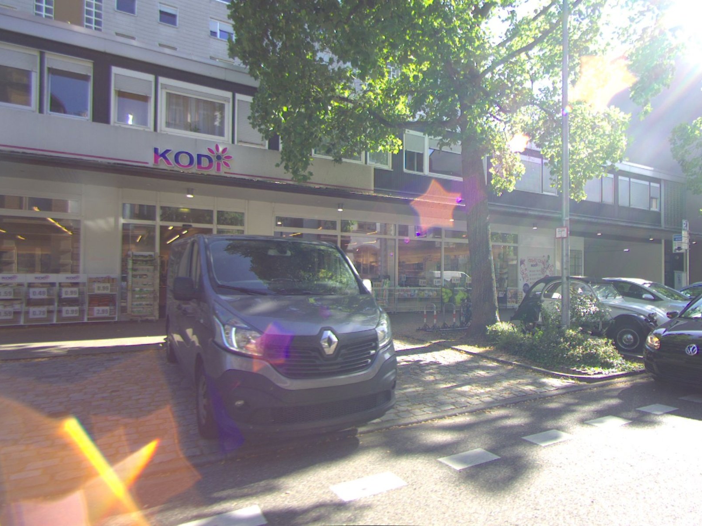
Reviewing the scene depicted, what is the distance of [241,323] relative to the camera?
3.69 m

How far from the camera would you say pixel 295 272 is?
6.01 metres

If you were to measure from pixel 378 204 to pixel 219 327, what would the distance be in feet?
37.1

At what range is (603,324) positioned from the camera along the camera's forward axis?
916 cm

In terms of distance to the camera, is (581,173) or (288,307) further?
(581,173)

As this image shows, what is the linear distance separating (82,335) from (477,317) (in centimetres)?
826

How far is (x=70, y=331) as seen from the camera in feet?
31.3

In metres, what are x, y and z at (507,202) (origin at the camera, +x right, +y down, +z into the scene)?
(6.83, -2.53, 18.51)

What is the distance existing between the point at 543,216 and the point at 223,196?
468 inches

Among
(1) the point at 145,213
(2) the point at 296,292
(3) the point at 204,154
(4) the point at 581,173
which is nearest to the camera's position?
(2) the point at 296,292

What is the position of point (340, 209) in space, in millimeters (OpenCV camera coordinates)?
(-328, -1760, 14751)

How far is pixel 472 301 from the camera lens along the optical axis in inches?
377

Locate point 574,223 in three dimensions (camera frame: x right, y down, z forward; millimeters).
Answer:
(9968, -1697, 18712)

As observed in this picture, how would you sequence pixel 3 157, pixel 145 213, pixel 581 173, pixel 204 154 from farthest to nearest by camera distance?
pixel 145 213, pixel 204 154, pixel 581 173, pixel 3 157

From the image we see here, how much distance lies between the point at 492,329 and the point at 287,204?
25.0ft

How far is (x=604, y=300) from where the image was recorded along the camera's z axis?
30.5 ft

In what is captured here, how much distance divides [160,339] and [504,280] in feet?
48.3

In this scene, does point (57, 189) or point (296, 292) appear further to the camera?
point (57, 189)

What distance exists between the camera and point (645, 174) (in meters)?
23.4

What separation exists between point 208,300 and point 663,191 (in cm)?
2887

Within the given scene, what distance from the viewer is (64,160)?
31.1ft

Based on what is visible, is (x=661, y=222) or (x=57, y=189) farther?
(x=661, y=222)

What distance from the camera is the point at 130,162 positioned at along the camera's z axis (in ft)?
33.0
